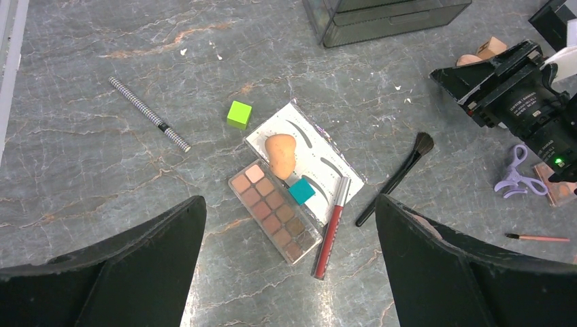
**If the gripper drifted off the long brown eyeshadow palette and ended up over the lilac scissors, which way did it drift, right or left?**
right

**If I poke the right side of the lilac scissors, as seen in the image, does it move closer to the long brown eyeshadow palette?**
yes

